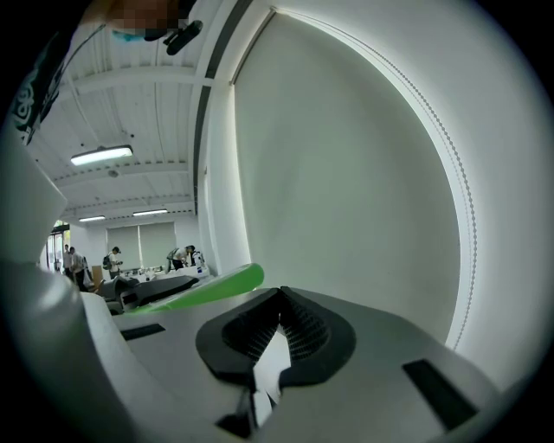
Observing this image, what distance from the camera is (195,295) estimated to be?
11.3 centimetres

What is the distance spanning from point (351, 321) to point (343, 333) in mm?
12

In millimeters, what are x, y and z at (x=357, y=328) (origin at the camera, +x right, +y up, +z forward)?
(39, -53, 48)

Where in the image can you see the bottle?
(203,290)

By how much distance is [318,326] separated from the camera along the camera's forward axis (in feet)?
0.197

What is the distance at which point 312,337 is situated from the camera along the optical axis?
0.063 meters

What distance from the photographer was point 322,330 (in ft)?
0.184

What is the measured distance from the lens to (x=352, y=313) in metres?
0.061

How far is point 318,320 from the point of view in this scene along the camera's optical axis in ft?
0.201

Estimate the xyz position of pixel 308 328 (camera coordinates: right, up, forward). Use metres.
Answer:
(0.019, -0.066, 0.068)

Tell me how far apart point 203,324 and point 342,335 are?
6.8 centimetres

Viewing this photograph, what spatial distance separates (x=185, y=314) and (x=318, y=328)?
0.077m

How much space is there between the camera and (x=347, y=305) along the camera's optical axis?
0.230 feet

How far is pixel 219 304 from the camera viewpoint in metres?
0.075
